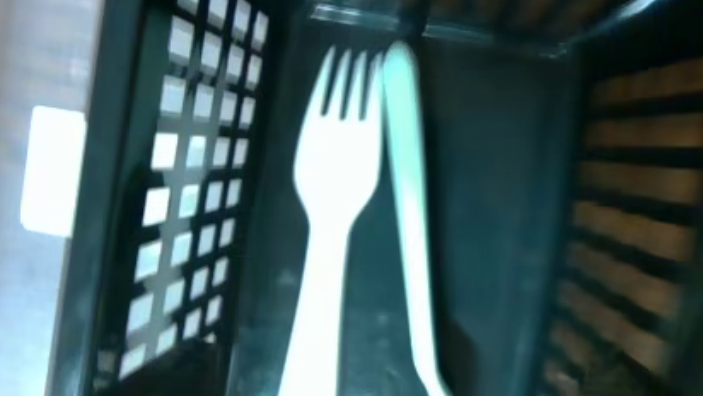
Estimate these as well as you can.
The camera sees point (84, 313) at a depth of 0.125 m.
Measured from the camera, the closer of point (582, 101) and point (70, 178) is point (582, 101).
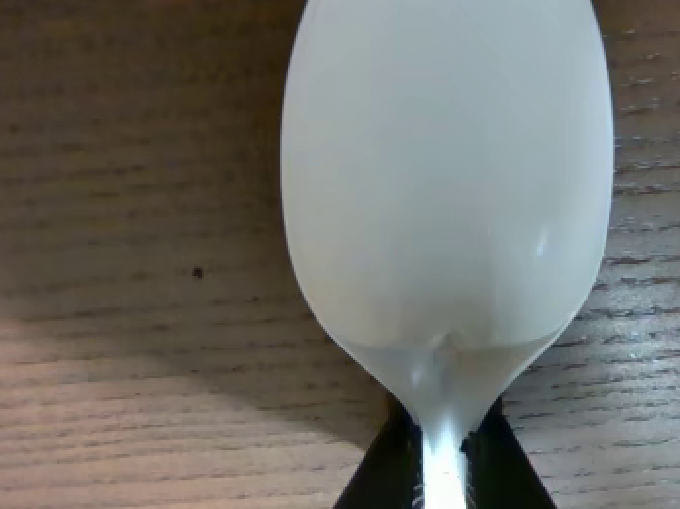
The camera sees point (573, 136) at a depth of 0.065 m.
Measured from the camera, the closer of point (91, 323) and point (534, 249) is point (534, 249).
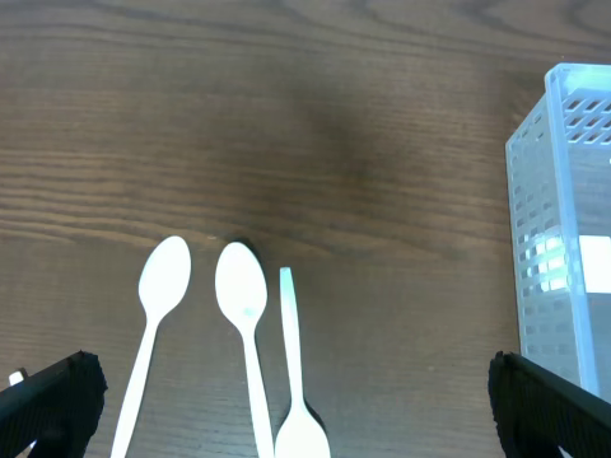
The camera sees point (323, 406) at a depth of 0.297 m.
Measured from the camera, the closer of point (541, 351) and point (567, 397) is point (567, 397).
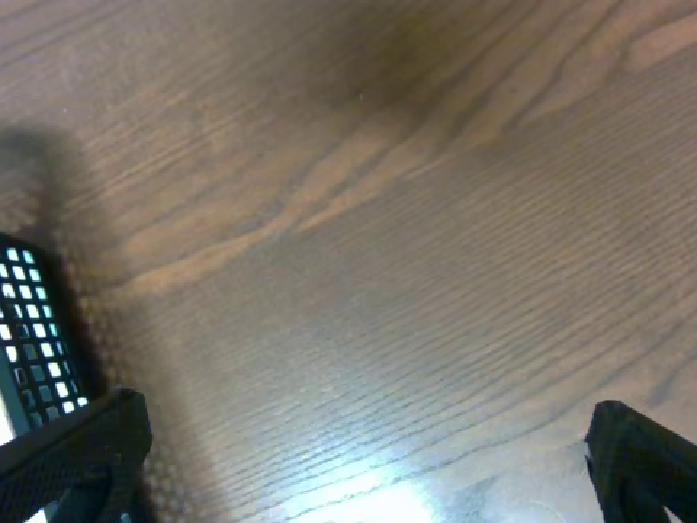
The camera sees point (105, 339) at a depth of 0.314 m.
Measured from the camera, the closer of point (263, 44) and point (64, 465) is point (64, 465).
